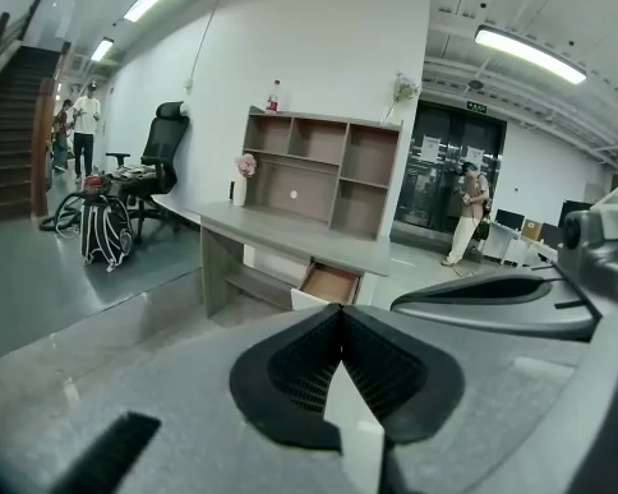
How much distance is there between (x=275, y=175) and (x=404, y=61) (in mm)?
1025

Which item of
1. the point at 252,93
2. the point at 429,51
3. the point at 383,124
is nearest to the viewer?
the point at 383,124

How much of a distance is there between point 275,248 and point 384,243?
526mm

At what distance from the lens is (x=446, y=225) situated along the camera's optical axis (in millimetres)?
3077

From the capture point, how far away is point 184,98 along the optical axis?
133.5cm

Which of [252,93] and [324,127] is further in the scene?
[252,93]

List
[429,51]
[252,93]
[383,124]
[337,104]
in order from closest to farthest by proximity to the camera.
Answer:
[383,124] < [337,104] < [252,93] < [429,51]

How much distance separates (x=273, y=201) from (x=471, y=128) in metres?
3.776

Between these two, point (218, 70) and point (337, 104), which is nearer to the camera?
point (337, 104)

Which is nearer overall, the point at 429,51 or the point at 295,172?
the point at 295,172

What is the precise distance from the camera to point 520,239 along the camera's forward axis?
172.8 cm

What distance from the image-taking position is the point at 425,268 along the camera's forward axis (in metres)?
2.324

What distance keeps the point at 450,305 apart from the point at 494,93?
3.916 m

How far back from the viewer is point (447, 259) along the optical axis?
2435 mm

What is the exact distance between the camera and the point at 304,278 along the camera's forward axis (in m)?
0.726

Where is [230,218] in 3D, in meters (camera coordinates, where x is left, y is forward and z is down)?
(0.381, 0.913, -0.127)

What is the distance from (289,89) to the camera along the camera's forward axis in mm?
962

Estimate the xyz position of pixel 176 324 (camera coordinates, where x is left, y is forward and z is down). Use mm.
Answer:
(827, 1114, 505)

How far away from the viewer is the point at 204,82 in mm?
1199

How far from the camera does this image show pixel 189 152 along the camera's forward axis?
144.8 cm

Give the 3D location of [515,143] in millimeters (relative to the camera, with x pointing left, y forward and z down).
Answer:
(-3678, 1929, -1717)

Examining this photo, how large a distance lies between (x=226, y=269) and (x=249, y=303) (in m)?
0.331

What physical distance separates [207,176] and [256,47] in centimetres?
105.7
